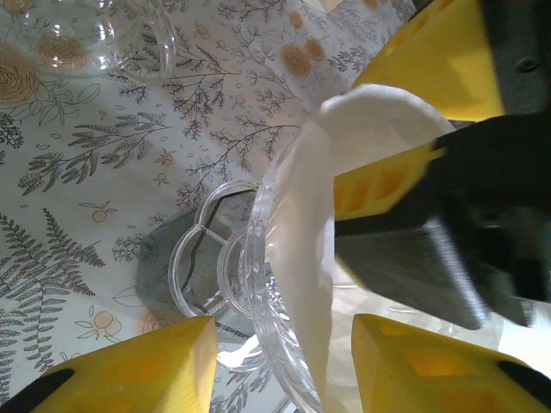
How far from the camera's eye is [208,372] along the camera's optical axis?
0.279 ft

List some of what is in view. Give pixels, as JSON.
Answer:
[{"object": "coffee filter", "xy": [299, 219]}, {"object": "glass dripper", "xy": [260, 301]}, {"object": "clear glass vessel", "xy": [86, 43]}]

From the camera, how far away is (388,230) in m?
0.07

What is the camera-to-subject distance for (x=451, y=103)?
0.454 ft

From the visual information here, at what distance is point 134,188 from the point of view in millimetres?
239

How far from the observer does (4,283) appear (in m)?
0.19

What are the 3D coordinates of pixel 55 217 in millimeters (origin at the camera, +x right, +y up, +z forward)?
(-139, -6, 207)

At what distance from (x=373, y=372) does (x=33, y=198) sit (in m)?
0.22

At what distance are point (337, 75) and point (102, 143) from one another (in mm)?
283

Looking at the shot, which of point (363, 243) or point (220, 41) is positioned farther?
point (220, 41)

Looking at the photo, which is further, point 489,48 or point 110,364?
point 489,48

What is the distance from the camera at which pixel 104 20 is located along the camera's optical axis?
9.81 inches

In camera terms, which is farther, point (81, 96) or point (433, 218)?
point (81, 96)

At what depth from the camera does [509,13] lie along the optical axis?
0.343ft

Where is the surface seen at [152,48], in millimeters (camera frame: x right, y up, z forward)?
(-101, 128, 268)

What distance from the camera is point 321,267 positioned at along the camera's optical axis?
8.6 centimetres

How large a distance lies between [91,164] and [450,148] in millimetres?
225

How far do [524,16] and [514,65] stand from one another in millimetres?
17
